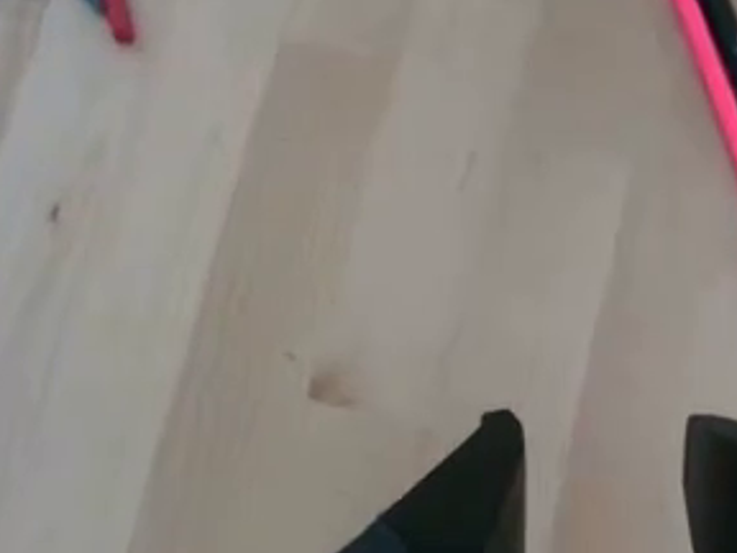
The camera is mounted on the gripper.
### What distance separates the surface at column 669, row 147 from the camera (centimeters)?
29.9 cm.

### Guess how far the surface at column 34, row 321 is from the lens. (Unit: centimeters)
33.1 cm.

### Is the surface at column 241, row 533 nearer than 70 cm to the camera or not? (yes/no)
Yes.

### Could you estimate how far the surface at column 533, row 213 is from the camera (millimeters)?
303 mm.

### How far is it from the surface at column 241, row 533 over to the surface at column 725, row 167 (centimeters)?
21.5 cm.

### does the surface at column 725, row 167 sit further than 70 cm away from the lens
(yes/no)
No.

